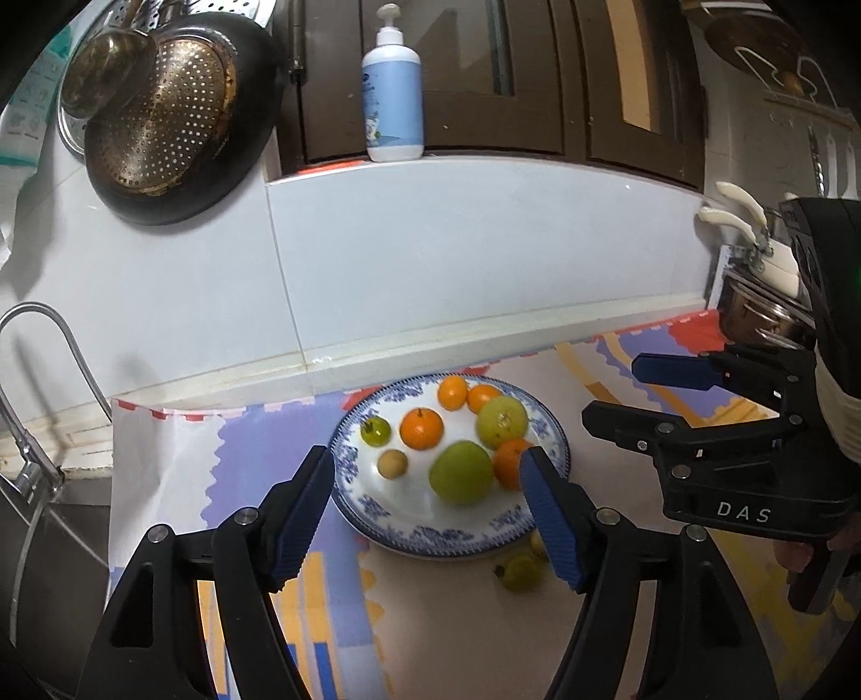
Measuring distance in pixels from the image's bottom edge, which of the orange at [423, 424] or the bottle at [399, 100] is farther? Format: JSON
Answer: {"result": "the bottle"}
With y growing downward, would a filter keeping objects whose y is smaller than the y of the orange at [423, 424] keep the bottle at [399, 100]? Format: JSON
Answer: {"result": "yes"}
